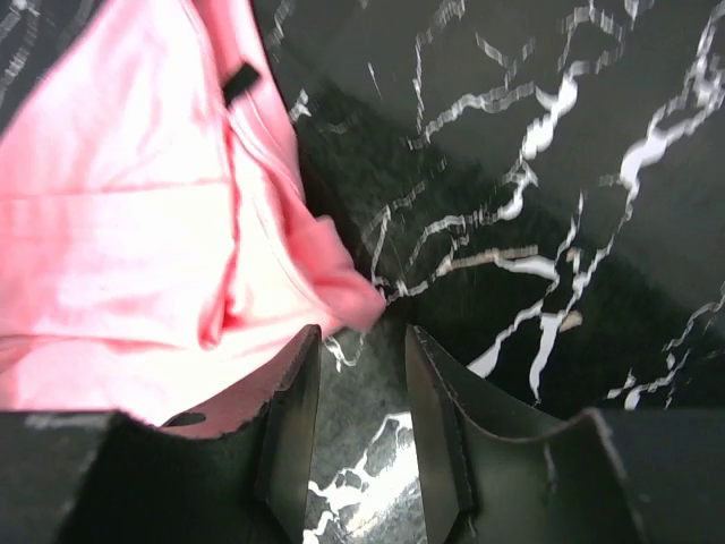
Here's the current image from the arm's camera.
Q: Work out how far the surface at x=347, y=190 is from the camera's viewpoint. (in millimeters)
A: 185 mm
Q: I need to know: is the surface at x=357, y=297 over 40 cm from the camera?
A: Nope
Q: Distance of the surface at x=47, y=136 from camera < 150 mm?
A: Nope
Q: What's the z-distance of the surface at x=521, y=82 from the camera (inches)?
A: 6.3 in
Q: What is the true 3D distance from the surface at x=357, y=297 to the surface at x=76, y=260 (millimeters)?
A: 163 mm
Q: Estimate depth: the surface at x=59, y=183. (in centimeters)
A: 24.1 cm
